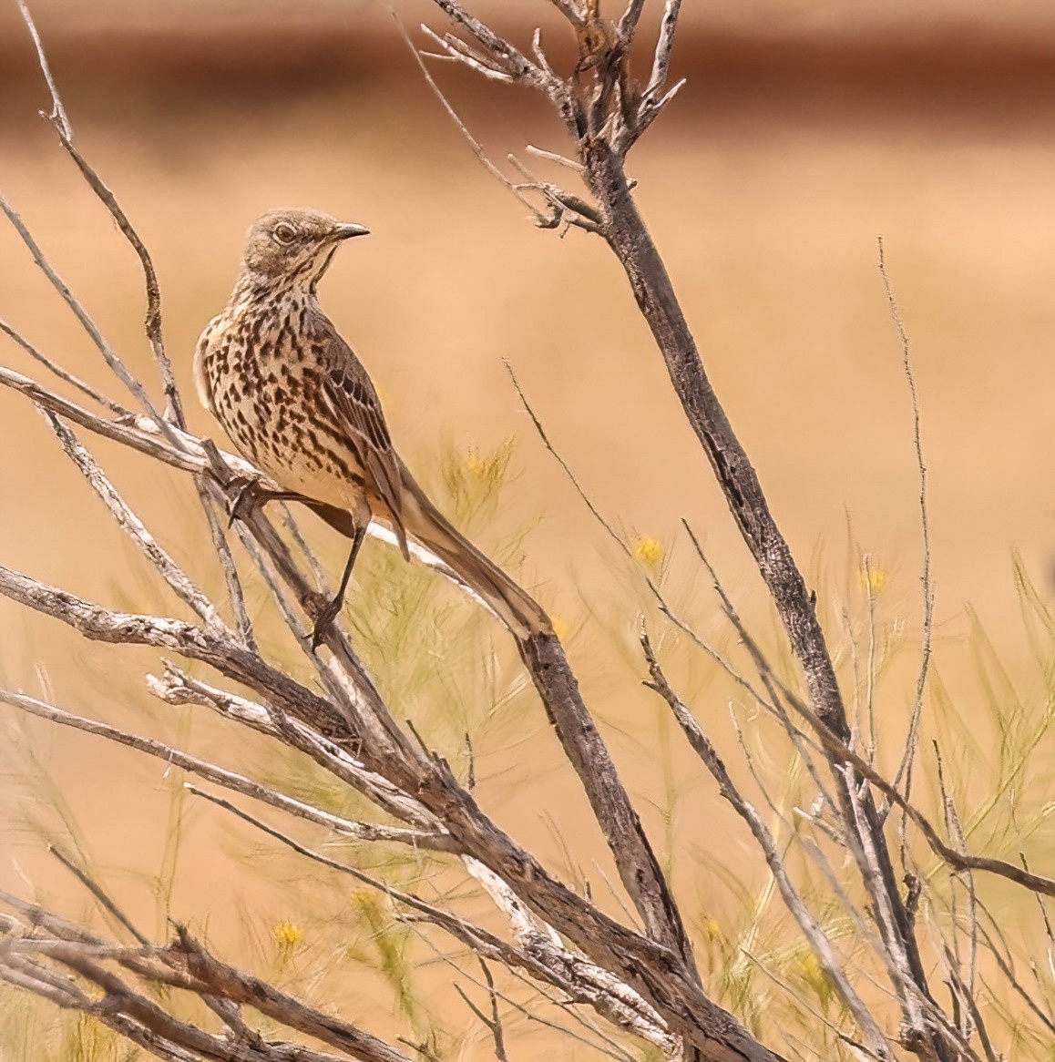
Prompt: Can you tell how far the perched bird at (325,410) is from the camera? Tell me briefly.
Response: It's roughly 30.8 inches from the lens.

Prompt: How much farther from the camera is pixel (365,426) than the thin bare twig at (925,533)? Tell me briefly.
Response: I'd say 5.2 inches.

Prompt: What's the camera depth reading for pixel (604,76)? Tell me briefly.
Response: 25.5 inches.

